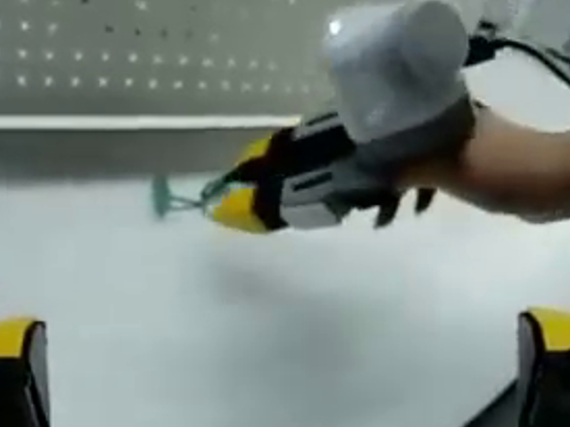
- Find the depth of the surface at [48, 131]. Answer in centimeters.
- about 36.8 centimeters
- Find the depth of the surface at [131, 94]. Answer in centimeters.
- about 39.3 centimeters
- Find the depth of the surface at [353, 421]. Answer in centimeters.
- about 25.3 centimeters
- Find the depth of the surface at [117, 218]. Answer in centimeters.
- about 32.2 centimeters
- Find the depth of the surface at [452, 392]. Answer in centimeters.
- about 28.7 centimeters
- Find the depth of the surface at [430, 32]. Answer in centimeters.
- about 16.5 centimeters
